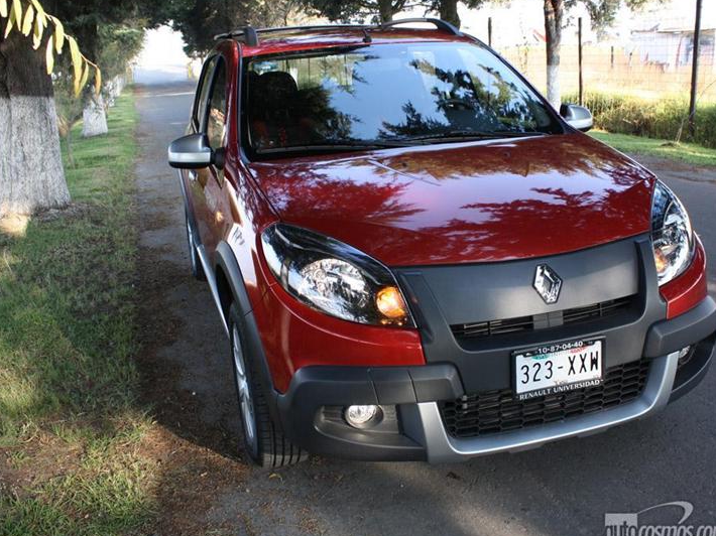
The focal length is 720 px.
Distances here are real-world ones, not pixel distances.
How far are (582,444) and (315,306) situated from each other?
1.48 meters

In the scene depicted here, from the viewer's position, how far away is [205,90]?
4.91 m

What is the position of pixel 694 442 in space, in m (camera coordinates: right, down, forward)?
(1.47, 0.77, 3.14)

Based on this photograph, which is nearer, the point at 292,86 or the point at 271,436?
the point at 271,436

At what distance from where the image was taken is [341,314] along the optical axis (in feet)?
8.01

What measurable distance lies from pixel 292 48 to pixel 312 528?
8.21 feet

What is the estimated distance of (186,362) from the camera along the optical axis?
14.1 ft

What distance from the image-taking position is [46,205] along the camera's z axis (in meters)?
8.45

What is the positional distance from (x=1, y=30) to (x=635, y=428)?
738cm

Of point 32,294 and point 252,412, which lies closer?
point 252,412

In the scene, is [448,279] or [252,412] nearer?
[448,279]

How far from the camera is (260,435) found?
9.33ft

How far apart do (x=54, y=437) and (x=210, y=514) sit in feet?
3.49

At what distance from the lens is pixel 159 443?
131 inches

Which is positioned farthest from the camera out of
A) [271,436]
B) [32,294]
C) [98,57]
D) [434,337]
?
[98,57]

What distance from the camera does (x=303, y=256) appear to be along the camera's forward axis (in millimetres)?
2522

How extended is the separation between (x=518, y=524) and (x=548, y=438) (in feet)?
1.29

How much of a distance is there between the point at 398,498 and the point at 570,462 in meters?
0.76

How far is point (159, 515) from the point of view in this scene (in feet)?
9.17

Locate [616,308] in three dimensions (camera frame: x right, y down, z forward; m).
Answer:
(0.93, 0.15, 2.59)

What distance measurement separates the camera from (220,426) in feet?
11.5

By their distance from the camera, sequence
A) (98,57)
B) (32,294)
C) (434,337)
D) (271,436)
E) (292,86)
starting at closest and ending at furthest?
1. (434,337)
2. (271,436)
3. (292,86)
4. (32,294)
5. (98,57)

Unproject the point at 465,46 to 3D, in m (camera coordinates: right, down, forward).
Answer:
(0.63, -1.29, 4.18)
